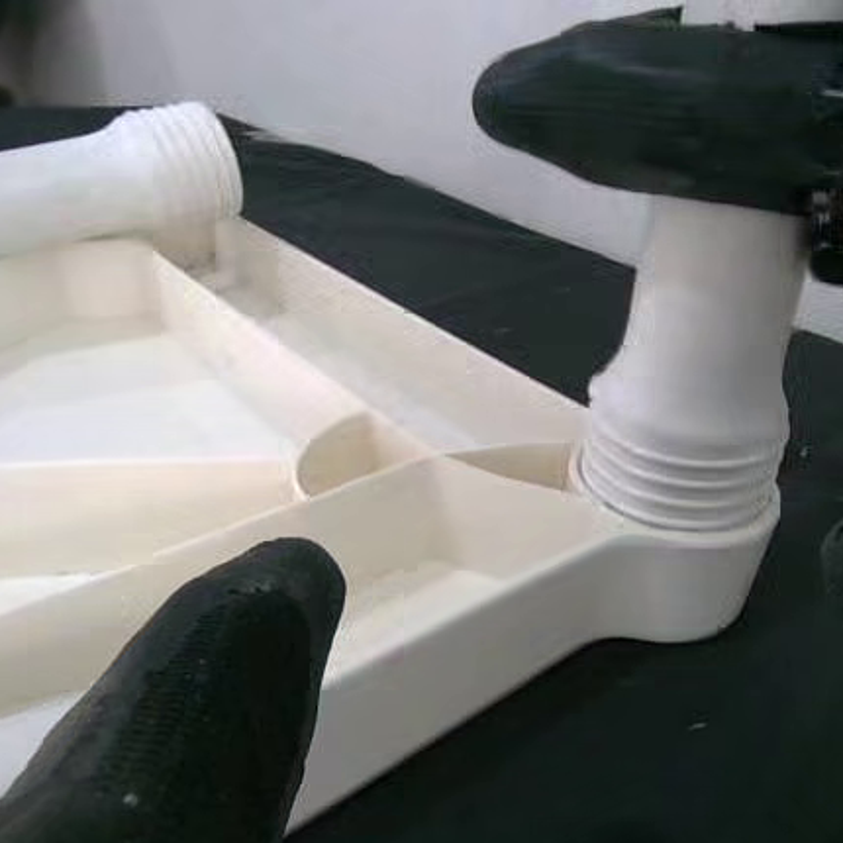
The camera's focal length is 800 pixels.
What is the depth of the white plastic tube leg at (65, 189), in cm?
33.5
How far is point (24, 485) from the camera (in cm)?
20.7
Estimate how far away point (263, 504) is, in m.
0.22
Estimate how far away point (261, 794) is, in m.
0.07
